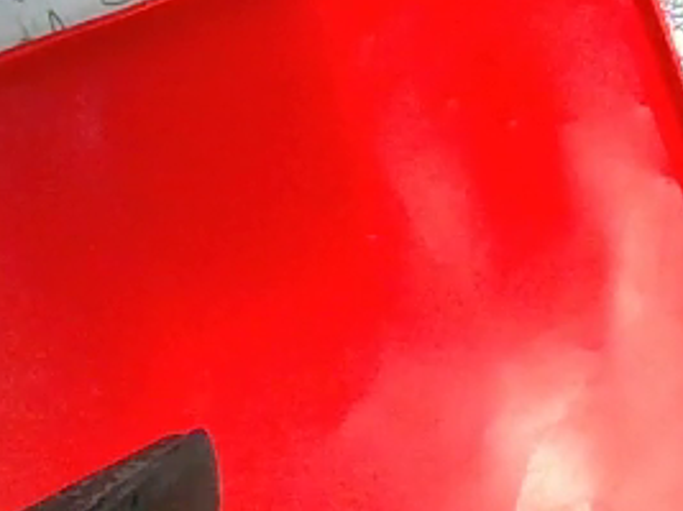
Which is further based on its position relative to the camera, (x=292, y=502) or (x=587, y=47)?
(x=292, y=502)

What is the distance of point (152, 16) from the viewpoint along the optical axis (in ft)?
0.763

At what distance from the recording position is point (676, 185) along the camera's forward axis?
0.763 ft

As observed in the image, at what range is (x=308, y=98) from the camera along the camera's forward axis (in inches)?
9.20

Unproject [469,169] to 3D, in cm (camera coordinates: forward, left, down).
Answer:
(23.4, -2.8, -1.8)

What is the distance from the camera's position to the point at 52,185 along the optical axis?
23.9cm

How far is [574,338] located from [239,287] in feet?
0.240

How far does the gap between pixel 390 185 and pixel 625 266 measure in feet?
0.178

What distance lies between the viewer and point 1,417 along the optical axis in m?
0.248

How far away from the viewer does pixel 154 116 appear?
0.774 feet

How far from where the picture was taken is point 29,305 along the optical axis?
0.800 feet

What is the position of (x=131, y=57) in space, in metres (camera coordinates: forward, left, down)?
(0.234, 0.040, -0.039)

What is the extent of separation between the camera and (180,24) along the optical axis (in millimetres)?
232

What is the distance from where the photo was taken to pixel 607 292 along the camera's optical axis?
0.779ft

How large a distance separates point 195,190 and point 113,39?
0.033 m

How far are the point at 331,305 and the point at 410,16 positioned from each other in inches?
2.47

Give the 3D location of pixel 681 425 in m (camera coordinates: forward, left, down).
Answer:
(0.242, -0.078, 0.039)

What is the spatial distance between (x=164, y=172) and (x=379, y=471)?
0.260ft
